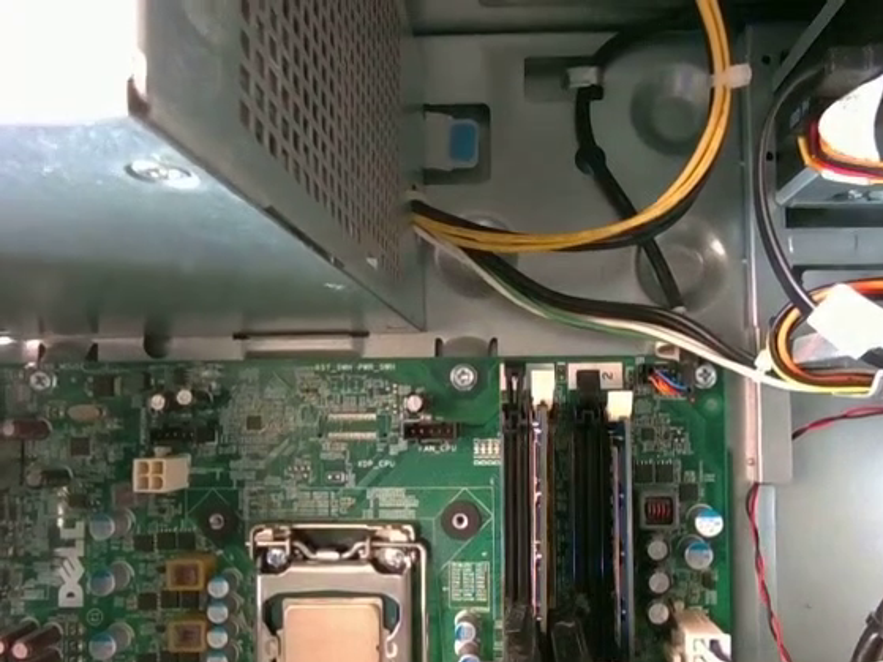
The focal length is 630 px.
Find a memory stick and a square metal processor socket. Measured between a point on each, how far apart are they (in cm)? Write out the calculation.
Memory stick: pixel (537, 520), depth: about 16.8 cm
Square metal processor socket: pixel (332, 631), depth: about 18.3 cm
Gap in the image plane: about 6.9 cm
Depth gap = 18.3 - 16.8 = 1.5 cm
Distance = sqrt(gap in the image plane^2 + depth gap^2) = sqrt(6.9^2 + 1.5^2) = 7.1 cm
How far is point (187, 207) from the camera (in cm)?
7.5
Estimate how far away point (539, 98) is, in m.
0.20
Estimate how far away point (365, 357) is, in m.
0.20
